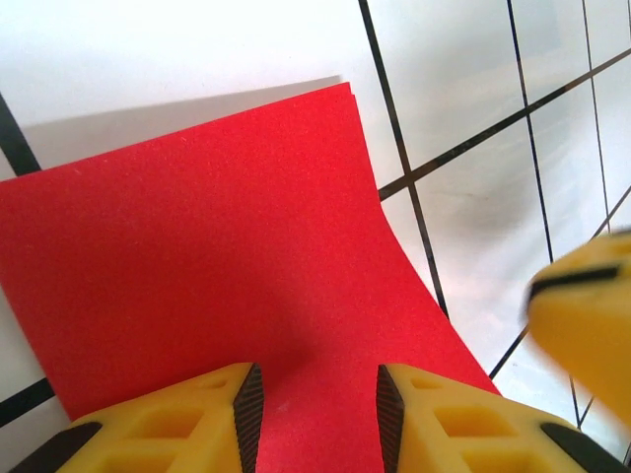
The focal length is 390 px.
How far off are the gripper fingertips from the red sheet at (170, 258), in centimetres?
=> 4.5 cm
